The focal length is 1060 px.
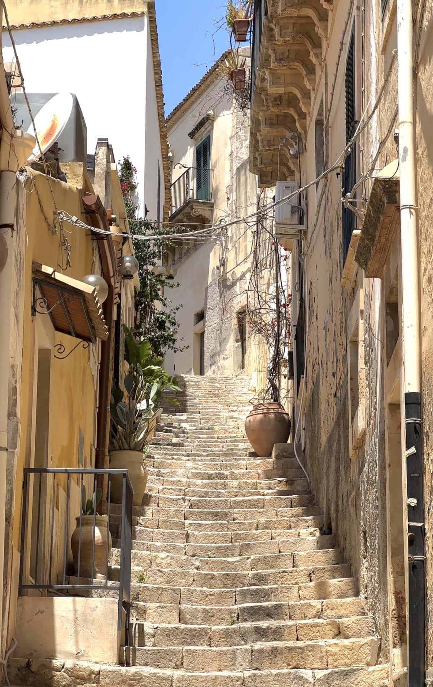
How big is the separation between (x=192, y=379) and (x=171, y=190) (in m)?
14.0

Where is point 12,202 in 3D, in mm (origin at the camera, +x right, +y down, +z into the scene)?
(-1347, -934, 6969)

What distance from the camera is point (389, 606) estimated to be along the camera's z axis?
7191 mm

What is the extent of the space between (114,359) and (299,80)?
14.5 ft

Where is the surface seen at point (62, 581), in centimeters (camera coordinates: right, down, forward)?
(-128, 199, 880)

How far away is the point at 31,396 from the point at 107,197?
5.83 metres

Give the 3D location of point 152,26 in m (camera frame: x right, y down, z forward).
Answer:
(-1.31, -6.50, 21.61)

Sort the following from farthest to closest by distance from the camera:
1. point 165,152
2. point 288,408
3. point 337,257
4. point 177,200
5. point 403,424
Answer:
point 177,200
point 165,152
point 288,408
point 337,257
point 403,424

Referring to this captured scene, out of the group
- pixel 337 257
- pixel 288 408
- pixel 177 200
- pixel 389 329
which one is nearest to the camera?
pixel 389 329

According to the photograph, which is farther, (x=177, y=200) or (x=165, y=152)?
(x=177, y=200)

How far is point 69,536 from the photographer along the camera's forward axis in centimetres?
963

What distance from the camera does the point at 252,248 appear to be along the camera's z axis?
75.2 ft

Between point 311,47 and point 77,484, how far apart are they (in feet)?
20.0

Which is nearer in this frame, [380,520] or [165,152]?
[380,520]

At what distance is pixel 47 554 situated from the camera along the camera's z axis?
27.9 feet

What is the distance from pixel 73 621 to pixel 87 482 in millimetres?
3621

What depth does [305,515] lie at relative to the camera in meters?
11.8

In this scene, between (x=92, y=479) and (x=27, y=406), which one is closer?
(x=27, y=406)

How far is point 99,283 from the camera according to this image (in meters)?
9.62

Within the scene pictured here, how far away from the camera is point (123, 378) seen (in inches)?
598

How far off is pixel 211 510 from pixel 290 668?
12.5ft

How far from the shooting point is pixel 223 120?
29.6 m

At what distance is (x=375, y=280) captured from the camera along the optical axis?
802 cm
